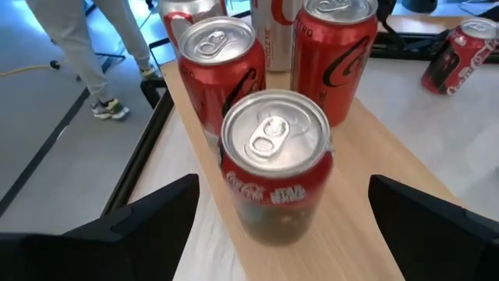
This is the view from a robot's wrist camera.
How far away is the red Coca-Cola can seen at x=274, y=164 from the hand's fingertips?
1.2 cm
